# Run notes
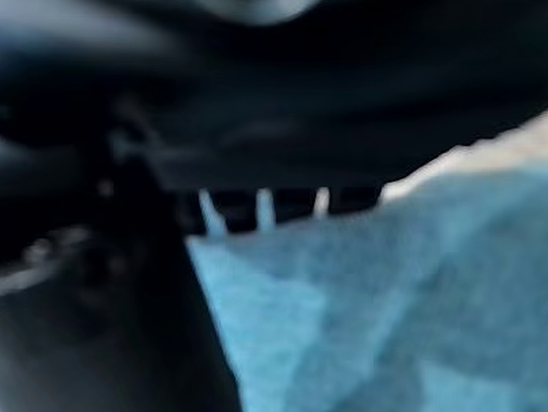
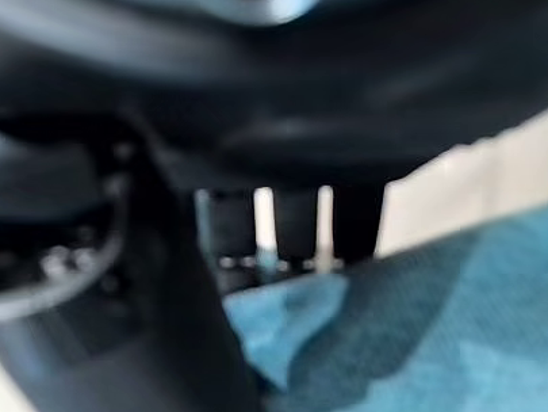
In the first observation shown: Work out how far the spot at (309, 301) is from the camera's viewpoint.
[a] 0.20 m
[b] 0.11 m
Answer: b
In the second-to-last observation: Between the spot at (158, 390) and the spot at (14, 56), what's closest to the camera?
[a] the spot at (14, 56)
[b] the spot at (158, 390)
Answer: a
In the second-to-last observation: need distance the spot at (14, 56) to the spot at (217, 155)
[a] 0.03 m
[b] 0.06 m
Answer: a
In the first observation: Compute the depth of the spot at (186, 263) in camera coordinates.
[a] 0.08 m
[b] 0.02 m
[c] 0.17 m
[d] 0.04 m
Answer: a
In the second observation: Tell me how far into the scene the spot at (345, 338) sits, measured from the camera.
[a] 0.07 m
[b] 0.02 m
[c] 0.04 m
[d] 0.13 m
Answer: d
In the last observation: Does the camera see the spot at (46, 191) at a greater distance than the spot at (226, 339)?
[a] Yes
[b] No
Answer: b
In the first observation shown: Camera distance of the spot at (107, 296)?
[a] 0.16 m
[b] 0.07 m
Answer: b
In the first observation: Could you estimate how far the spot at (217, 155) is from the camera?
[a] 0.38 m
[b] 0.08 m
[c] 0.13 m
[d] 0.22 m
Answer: b
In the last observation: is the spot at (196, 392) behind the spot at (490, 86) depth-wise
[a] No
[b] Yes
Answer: b
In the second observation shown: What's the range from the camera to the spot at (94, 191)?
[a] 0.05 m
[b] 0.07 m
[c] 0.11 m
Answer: b
